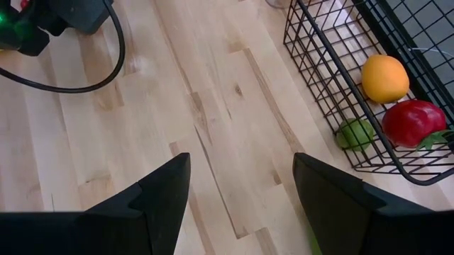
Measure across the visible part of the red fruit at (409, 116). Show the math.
True span ≈ 5.6 cm
Edge pixels: (401, 102), (423, 138)
Apparent span = √((423 − 401)² + (138 − 102)²) = 42 px
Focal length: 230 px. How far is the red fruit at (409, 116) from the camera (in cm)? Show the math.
Distance from the camera = focal length × true span / apparent span = 230 × 5.6 / 42 = 30.7 cm
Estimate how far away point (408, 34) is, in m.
0.377
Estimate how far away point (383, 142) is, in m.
0.227
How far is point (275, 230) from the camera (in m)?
0.308
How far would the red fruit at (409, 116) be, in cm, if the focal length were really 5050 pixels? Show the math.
Distance from the camera = focal length × true span / apparent span = 5050 × 5.6 / 42 = 673.3 cm
